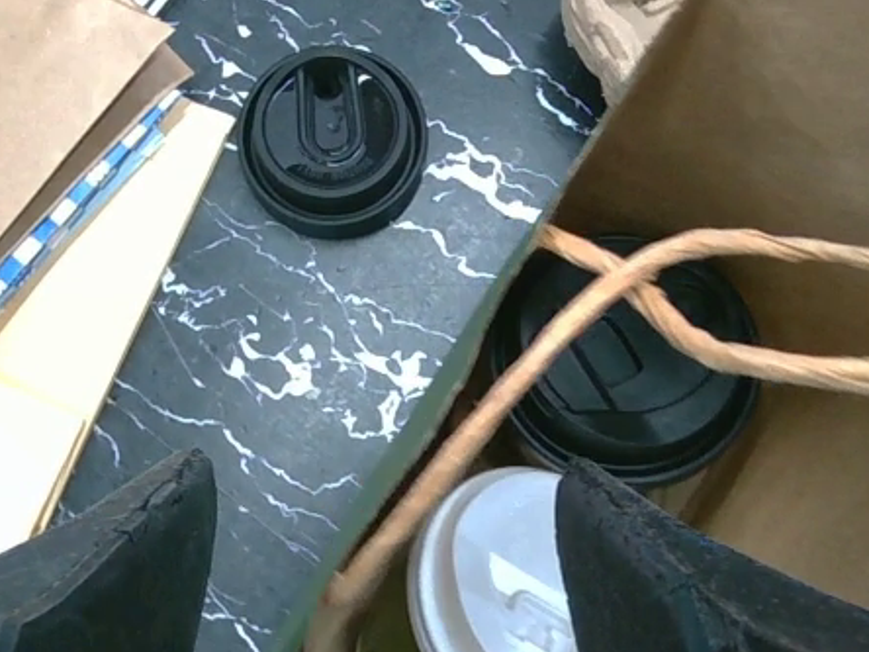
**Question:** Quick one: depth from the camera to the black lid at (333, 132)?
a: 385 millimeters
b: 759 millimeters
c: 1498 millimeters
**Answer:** a

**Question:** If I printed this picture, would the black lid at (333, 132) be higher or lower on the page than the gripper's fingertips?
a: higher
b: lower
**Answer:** a

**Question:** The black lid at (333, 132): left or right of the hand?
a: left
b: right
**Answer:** a

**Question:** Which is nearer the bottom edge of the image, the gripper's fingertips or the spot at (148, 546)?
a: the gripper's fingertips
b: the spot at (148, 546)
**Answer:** b

